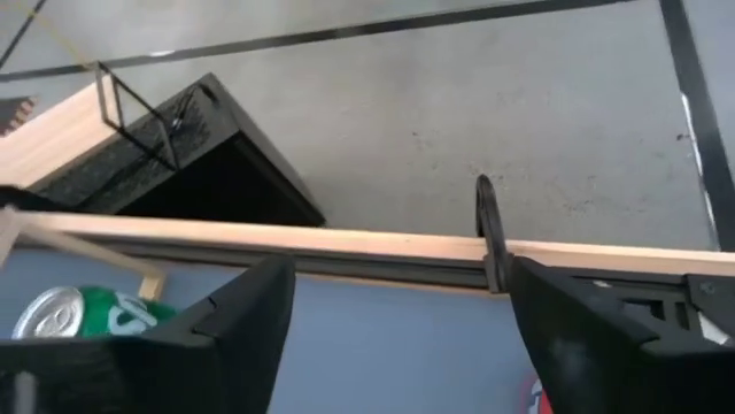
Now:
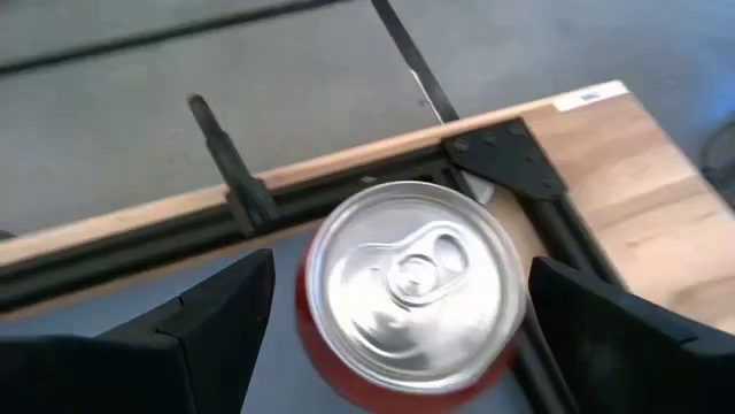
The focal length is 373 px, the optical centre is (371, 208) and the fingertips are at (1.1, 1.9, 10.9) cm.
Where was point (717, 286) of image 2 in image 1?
out of view
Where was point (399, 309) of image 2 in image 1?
out of view
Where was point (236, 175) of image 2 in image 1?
[496, 238]
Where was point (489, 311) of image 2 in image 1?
out of view
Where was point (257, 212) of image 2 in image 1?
[504, 278]
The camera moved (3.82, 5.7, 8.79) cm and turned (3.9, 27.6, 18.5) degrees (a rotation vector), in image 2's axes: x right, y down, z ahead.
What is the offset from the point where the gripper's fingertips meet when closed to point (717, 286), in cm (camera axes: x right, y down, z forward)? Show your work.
Match in image 1: out of view, so can't triangulate
Depth ≈ 18.4 cm
Right of the camera ≈ 17.3 cm
Down from the camera ≈ 3.9 cm
Offset = (right, down, depth) - fingertips = (17.3, 3.9, 18.4) - (1.1, 1.9, 10.9) = (16.2, 2.0, 7.5) cm
Between the fingers? no
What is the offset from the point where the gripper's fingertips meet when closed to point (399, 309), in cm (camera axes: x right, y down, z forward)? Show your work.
Match in image 1: out of view, so can't triangulate
Depth ≈ 9.9 cm
Right of the camera = (x - centre x) × depth / focal length = (399 - 371) × 9.9 / 373 = 0.7 cm
Down from the camera = (y - centre y) × depth / focal length = (309 - 208) × 9.9 / 373 = 2.7 cm
Offset = (right, down, depth) - fingertips = (0.7, 2.7, 9.9) - (1.1, 1.9, 10.9) = (-0.4, 0.8, -1.0) cm
Between the fingers? yes
